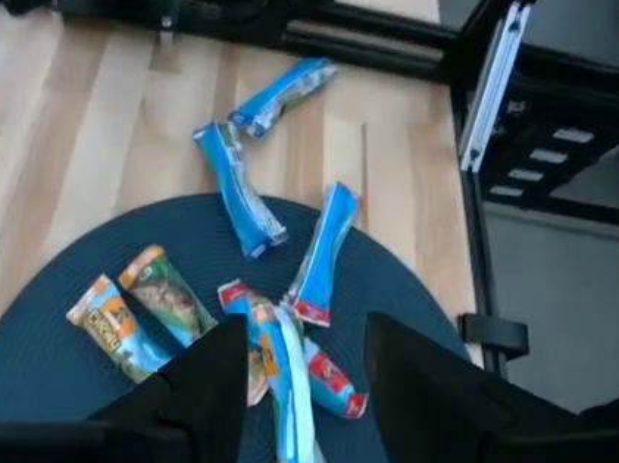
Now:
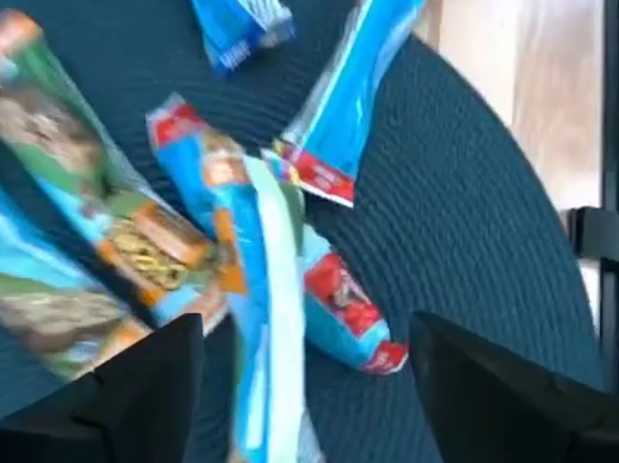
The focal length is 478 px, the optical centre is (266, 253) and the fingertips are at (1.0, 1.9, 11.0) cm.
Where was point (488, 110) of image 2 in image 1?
[400, 263]
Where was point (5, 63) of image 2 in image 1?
[147, 269]
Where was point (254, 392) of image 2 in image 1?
[287, 426]
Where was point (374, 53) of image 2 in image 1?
[332, 241]
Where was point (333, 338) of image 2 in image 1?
[325, 396]
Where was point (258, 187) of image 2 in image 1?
[279, 320]
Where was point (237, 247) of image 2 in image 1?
[272, 351]
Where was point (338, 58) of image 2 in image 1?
[313, 246]
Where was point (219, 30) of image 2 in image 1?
[249, 240]
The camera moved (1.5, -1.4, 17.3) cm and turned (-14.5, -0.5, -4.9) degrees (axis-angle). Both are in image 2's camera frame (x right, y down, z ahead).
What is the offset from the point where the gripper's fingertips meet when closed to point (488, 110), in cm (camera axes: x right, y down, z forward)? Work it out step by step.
Match in image 1: (400, 263)
Lens distortion: small
Without the rotation = (400, 263) rotated by (14.5, 0.5, 4.9) degrees = (412, 152)
Shift in x = 412 - 488 = -76 px
Pixels from centre = 412 - 266 = 146 px
Depth = (focal length * move right - pixels from centre * move ahead) / shift = (478 * 1.5 - 146 * 17.3) / (-76) = (717 - 2525.8) / (-76) = -1808.8 / (-76) = 23.8 cm
Right of the camera ~ 11.2 cm
Down from the camera ~ -7.2 cm
From the fingertips = (right, down, depth) - fingertips = (11.2, -7.2, 23.8) - (1.0, 1.9, 11.0) = (10.2, -9.1, 12.8) cm
Between the fingers? no
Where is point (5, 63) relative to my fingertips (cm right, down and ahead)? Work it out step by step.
Match in image 1: (147, 269)
Lens distortion: small
Without the rotation = (147, 269) rotated by (14.5, 0.5, 4.9) degrees = (153, 136)
Shift in x = 153 - 5 = 148 px
Pixels from centre = 153 - 266 = -113 px
Depth = (focal length * move right - pixels from centre * move ahead) / shift = (478 * 1.5 - (-113) * 17.3) / 148 = (717 - (-1954.9)) / 148 = 2671.9 / 148 = 18.1 cm
Right of the camera ~ -10.1 cm
Down from the camera ~ -7.2 cm
From the fingertips = (right, down, depth) - fingertips = (-10.1, -7.2, 18.1) - (1.0, 1.9, 11.0) = (-11.1, -9.1, 7.1) cm
Between the fingers? no
